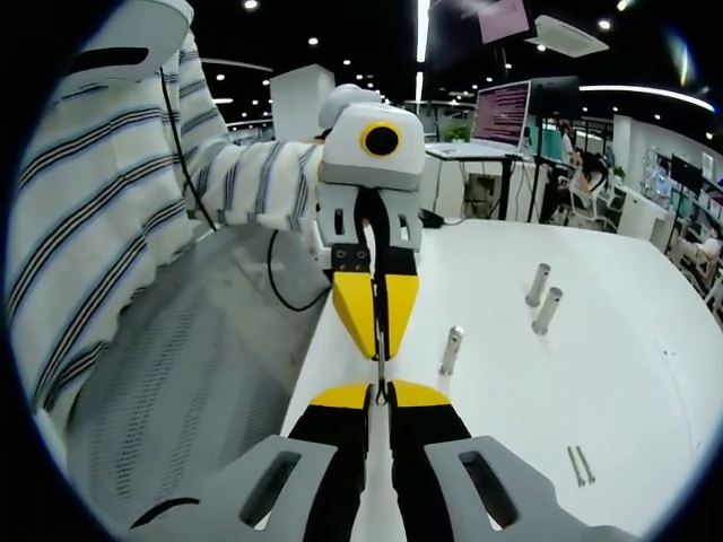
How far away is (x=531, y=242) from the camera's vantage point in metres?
0.463

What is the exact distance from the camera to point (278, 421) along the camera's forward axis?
0.219 m

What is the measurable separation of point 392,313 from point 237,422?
20.0 centimetres

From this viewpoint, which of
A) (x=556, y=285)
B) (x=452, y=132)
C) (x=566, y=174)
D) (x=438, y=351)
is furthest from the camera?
(x=452, y=132)

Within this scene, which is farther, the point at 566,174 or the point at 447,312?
the point at 566,174

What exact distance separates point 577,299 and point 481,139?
0.679 metres

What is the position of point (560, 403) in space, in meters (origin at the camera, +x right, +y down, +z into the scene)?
(0.203, 0.138, 0.170)

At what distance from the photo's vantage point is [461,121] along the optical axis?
165.21 inches

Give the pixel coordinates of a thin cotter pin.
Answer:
(381, 370)

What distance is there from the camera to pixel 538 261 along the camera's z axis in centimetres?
39.6

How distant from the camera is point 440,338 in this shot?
27.6 cm

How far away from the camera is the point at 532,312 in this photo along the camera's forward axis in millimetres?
290

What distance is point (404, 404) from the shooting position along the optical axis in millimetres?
86

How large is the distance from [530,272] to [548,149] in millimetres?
1675

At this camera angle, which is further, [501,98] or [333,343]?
[501,98]

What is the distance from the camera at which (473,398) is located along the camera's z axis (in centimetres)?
20.4

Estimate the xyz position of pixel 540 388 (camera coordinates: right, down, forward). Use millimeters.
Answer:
(183, 123, 193)

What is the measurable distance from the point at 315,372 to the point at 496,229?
50.6 centimetres
